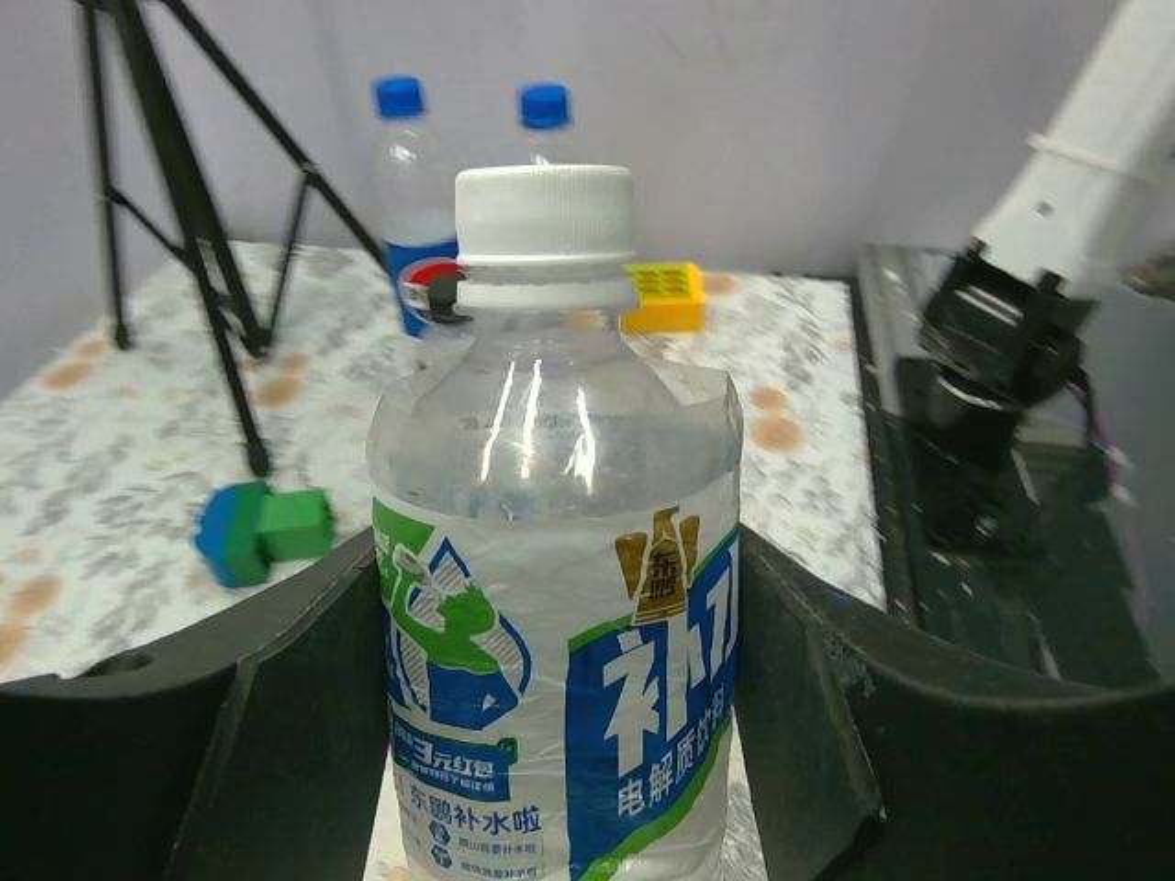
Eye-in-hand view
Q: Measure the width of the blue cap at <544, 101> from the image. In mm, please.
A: Around 27 mm across.
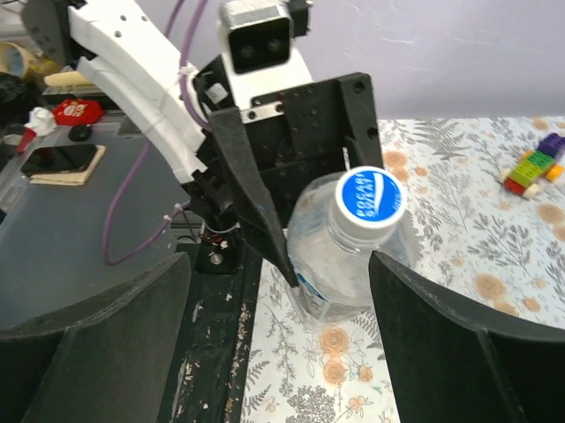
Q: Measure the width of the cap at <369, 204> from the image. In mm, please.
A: Around 27 mm across.
